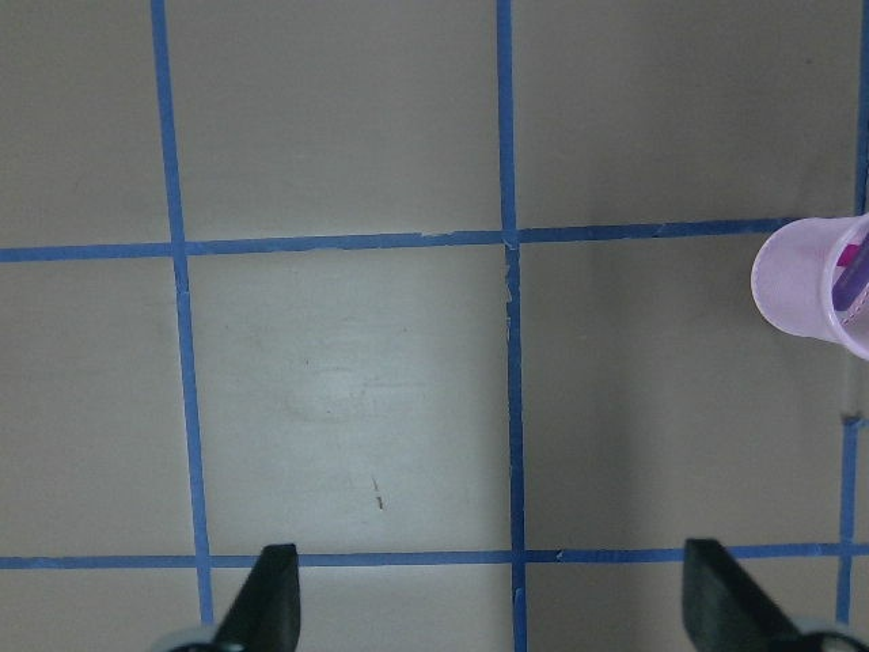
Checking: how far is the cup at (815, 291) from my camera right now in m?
0.360
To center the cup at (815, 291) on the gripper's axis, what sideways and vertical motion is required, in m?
right: 0.202 / up: 0.056
